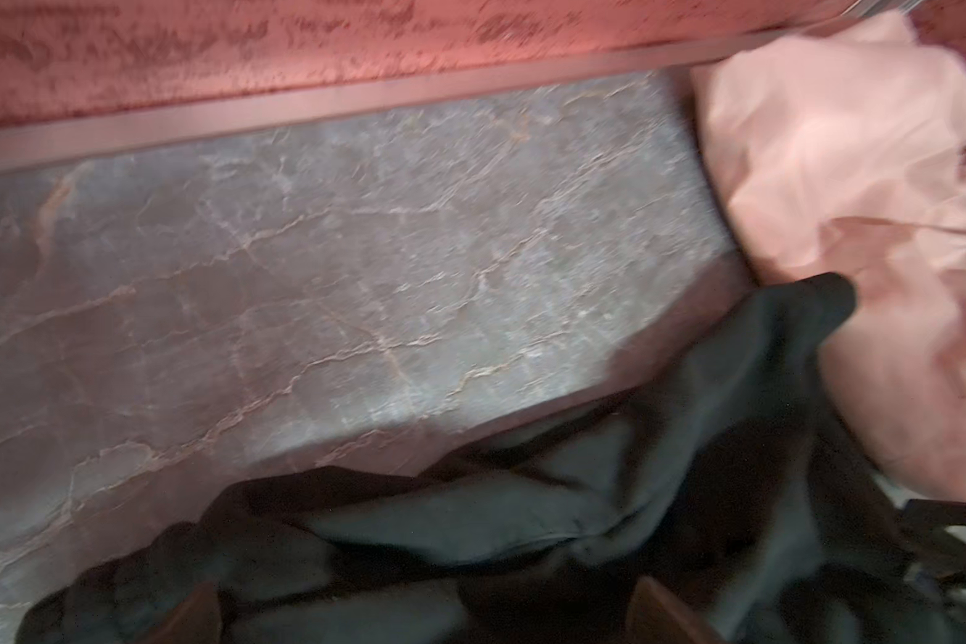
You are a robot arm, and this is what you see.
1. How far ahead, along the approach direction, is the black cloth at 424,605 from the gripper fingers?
3.9 cm
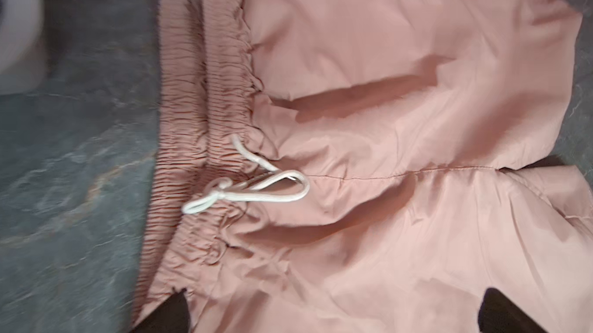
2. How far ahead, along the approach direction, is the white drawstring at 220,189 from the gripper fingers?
13.0 cm
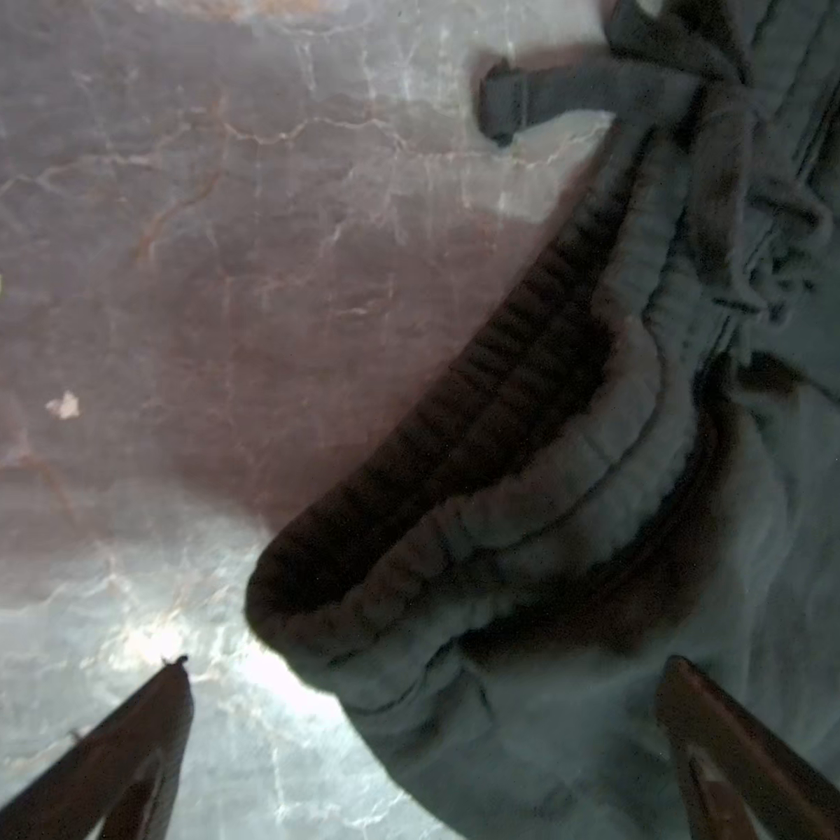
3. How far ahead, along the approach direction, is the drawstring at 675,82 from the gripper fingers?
10.3 cm
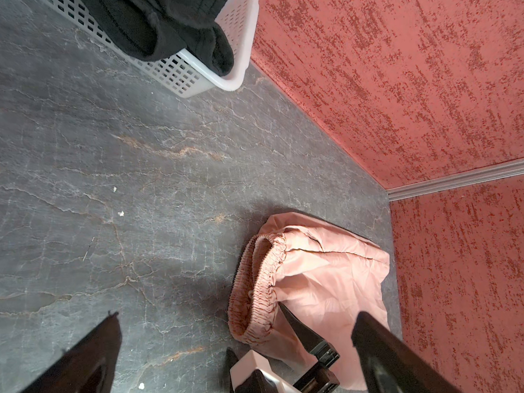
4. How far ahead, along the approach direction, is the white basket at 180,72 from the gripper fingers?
28.3 cm
